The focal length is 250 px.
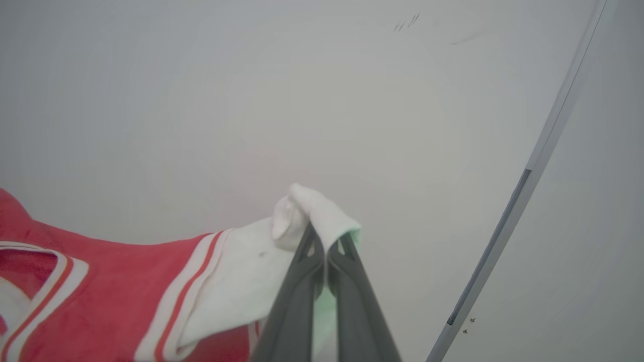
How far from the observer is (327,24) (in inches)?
16.21

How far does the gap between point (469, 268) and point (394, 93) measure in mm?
368

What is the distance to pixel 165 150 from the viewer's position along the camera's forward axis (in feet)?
1.678

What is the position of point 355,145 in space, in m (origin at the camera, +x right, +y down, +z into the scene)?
(0.063, -0.064, 0.454)

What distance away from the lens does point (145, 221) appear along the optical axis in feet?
1.906

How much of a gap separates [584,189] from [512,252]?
0.167 meters

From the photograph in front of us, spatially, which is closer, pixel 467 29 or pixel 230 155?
pixel 467 29

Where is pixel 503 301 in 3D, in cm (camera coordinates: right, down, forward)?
(38.9, 25.6, 51.6)

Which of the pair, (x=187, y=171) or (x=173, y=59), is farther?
(x=187, y=171)

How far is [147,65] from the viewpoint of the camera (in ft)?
1.410

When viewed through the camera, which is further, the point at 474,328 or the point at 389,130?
the point at 474,328

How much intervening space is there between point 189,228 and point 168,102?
0.902 feet

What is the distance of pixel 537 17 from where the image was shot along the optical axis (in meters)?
0.334

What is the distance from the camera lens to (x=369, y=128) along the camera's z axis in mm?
443

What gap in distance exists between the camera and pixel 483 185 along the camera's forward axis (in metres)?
0.437

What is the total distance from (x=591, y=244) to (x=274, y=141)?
639mm

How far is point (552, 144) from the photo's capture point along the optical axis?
409 millimetres

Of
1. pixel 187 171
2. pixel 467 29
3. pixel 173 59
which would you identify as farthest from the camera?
pixel 187 171

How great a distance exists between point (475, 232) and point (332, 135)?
0.322m

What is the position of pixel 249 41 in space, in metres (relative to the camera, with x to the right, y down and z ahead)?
(-0.127, -0.247, 0.437)

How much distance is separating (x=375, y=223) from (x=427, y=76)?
10.91 inches

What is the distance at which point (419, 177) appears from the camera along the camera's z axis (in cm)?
44.9

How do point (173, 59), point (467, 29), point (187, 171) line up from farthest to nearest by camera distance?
point (187, 171) → point (173, 59) → point (467, 29)
